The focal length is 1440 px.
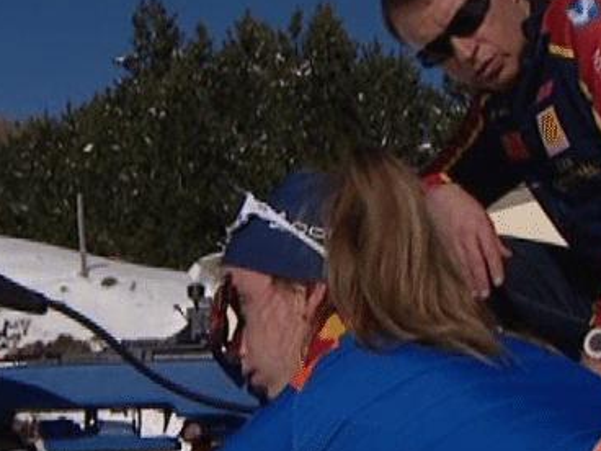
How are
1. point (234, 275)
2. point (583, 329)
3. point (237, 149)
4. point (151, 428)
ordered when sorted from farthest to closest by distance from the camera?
1. point (237, 149)
2. point (151, 428)
3. point (583, 329)
4. point (234, 275)

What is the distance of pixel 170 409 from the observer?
9.92 feet

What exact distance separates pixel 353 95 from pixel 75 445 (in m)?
23.0

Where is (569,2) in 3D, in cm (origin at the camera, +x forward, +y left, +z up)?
(249, -46, 38)

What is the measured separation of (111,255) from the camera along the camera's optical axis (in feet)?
83.3

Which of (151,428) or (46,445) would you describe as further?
(151,428)

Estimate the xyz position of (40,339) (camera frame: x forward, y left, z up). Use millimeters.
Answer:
(16108, 2909, -1267)

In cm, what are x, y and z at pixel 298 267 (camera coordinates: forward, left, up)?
(217, 0, -6)

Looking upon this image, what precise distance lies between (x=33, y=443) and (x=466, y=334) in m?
1.09

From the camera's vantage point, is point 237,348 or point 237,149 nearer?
point 237,348

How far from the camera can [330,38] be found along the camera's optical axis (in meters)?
26.5

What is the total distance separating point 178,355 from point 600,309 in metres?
0.99

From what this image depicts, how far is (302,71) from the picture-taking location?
26.2 meters

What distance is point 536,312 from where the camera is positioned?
2.73 m

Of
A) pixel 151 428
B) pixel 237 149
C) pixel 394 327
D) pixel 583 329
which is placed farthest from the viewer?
pixel 237 149

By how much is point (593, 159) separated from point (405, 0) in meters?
0.43

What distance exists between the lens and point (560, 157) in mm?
2580

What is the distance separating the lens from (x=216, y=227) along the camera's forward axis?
24826 millimetres

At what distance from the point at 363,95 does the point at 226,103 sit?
251cm

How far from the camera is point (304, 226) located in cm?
216

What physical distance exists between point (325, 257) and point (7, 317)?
1560 cm

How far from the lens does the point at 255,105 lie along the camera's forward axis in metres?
25.9

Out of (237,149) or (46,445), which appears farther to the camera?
(237,149)
